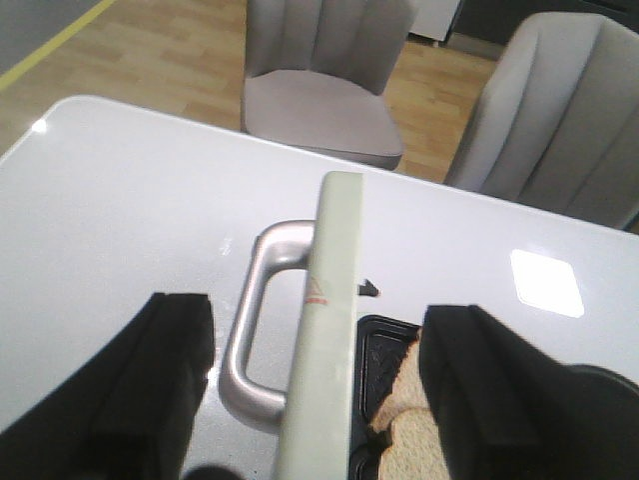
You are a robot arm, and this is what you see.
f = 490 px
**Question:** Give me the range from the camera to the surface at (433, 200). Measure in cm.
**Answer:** 77.7 cm

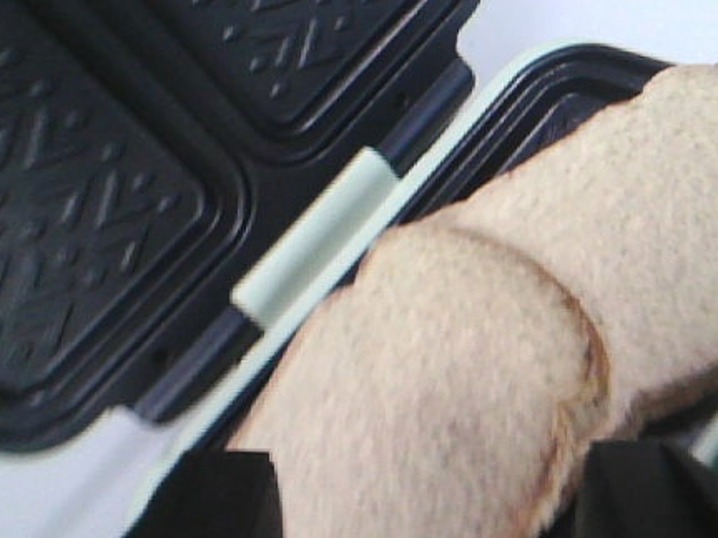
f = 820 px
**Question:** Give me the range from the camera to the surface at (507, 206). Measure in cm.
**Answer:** 26.5 cm

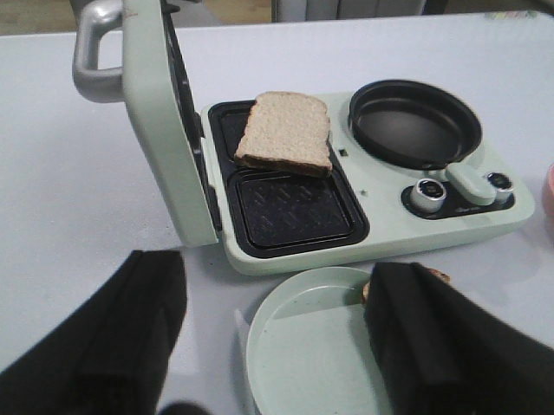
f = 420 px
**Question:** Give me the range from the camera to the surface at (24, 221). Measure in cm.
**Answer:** 47.4 cm

